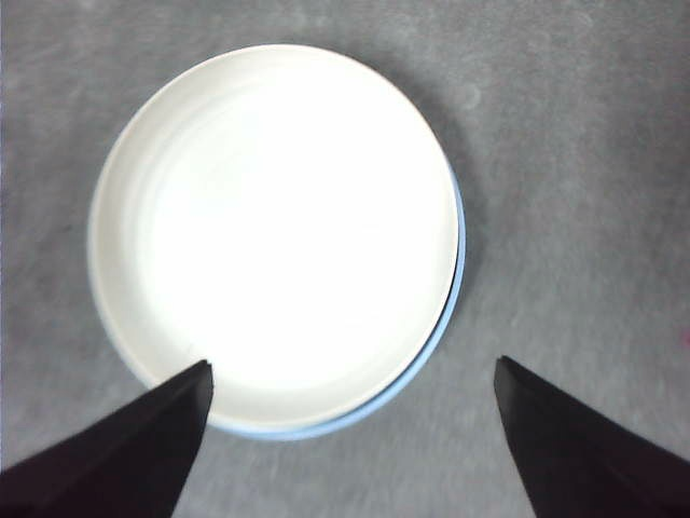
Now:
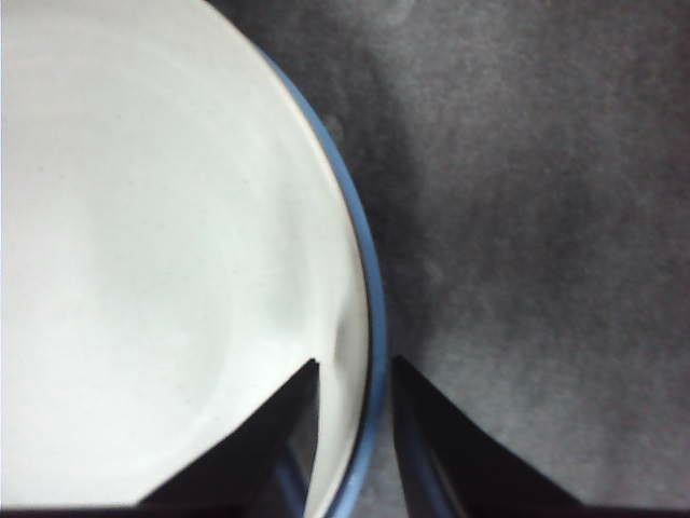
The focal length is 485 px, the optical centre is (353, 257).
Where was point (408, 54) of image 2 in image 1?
[476, 123]
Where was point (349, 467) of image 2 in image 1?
[440, 313]
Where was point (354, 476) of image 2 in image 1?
[442, 318]
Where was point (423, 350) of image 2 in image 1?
[475, 271]
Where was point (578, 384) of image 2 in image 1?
[557, 289]
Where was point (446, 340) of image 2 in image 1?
[489, 266]
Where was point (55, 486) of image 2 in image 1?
[249, 344]
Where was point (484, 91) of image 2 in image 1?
[514, 143]
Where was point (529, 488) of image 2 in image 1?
on the gripper
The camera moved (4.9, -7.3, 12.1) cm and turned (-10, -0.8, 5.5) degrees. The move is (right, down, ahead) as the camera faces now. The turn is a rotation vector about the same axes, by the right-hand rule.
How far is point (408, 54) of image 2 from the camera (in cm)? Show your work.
Match in image 1: (476, 123)
Lens distortion: small
With the camera's turn undone = (476, 123) rotated by (10, 0.8, -5.5) degrees = (473, 13)
Shift in x = 473 - 408 = 65 px
Pixels from centre = 473 - 353 = 120 px
Depth = (focal length × move right - pixels from centre × move ahead) / shift = (485 × 4.9 - 120 × 12.1) / 65 = (2376.5 - 1452) / 65 = 924.5 / 65 = 14.2 cm
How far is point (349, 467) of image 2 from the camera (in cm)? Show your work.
Match in image 1: (440, 313)
Lens distortion: small
With the camera's turn undone = (440, 313) rotated by (10, 0.8, -5.5) degrees = (448, 219)
Shift in y = 219 - 467 = -248 px
Pixels from centre = 219 - 257 = -38 px
Depth = (focal length × move down - pixels from centre × move ahead) / shift = (485 × (-7.3) - (-38) × 12.1) / (-248) = (-3540.5 - (-459.8)) / (-248) = -3080.7 / (-248) = 12.4 cm
